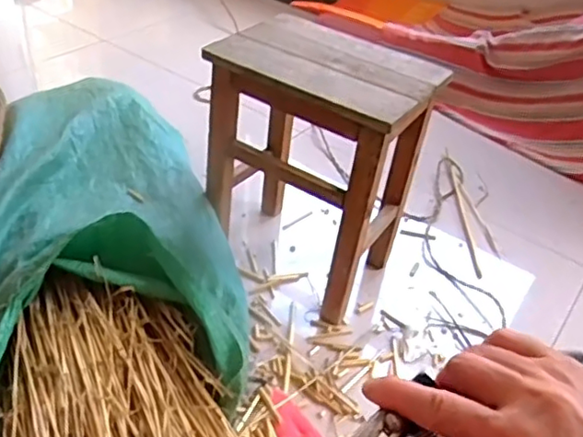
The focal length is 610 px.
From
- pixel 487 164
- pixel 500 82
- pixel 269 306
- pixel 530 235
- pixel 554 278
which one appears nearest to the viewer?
pixel 269 306

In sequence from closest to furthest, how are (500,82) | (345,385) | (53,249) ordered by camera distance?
(53,249)
(345,385)
(500,82)

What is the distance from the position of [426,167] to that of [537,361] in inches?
52.80

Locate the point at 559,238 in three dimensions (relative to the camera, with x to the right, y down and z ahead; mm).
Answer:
(641, 49, 1469)

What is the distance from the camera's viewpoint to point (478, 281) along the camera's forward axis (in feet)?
4.296

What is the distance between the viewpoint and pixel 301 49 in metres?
1.066

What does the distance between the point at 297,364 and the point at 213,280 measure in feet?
0.706

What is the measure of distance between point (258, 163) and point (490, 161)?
834 mm

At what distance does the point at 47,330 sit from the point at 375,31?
1.459m

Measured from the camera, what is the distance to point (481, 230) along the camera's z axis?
4.784ft

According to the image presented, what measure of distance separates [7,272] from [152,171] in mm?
327

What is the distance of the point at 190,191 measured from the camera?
1.171m

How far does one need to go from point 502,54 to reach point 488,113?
17.9 centimetres

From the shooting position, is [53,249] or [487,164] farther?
[487,164]

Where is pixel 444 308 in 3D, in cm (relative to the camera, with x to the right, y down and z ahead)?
(30.8, 18.2, 123.5)

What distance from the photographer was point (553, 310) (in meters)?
1.276

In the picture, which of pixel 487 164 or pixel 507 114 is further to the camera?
pixel 507 114

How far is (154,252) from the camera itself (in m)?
0.946

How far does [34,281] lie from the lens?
2.940 feet

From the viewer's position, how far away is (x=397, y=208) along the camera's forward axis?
3.939 ft

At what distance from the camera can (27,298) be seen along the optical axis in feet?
2.927

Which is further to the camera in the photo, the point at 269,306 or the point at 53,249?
the point at 269,306

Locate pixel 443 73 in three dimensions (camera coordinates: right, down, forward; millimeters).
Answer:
(255, -244, 1032)
